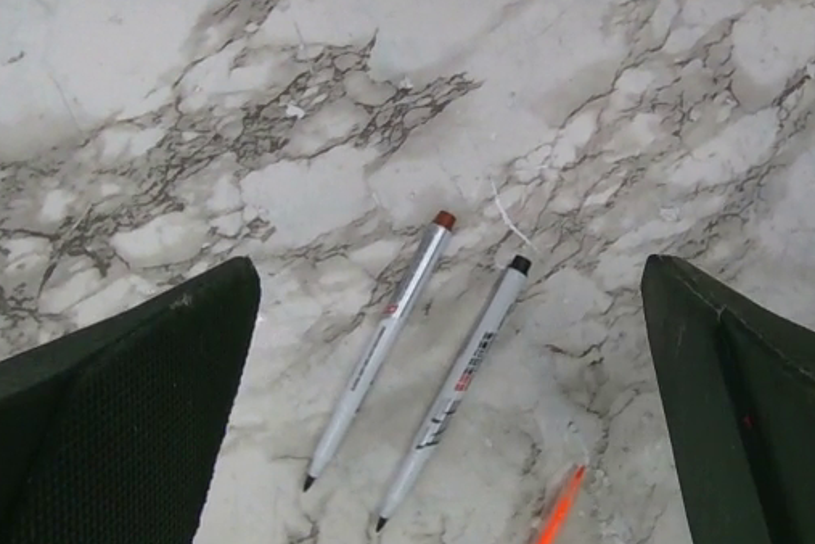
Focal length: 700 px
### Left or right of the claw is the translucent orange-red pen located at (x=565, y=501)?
right

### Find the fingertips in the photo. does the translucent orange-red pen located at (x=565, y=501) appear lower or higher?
lower

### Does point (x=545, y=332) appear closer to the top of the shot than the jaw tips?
no

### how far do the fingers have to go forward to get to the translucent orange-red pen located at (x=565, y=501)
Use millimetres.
9

